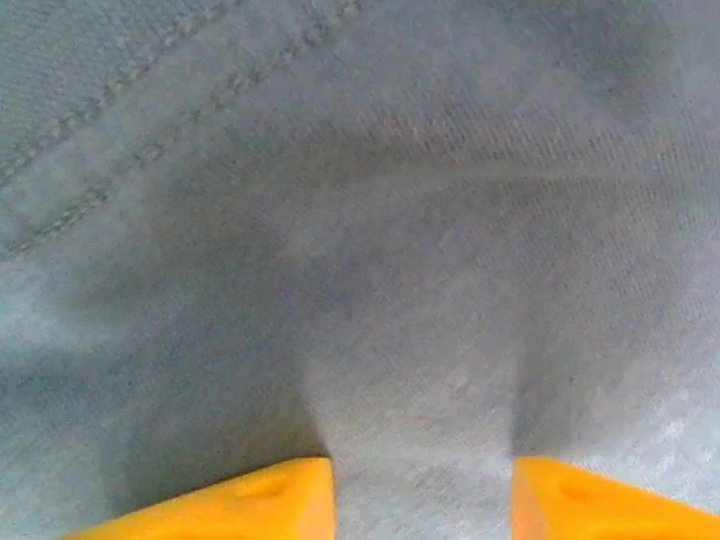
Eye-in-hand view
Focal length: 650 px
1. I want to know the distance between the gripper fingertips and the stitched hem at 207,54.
6.5 cm
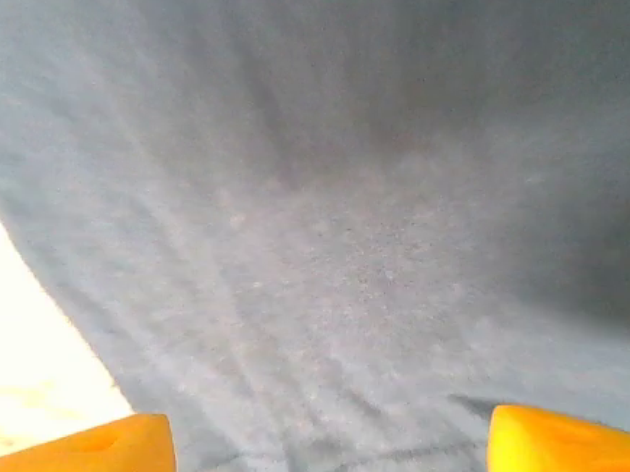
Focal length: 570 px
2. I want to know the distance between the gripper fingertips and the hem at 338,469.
10.4 cm
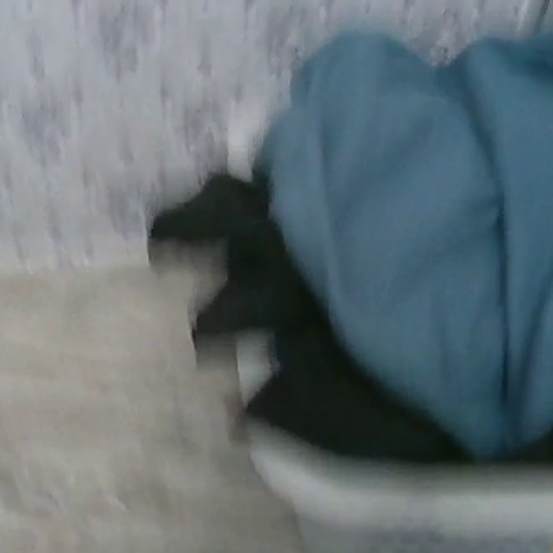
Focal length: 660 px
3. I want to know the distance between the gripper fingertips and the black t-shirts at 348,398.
16.4 cm
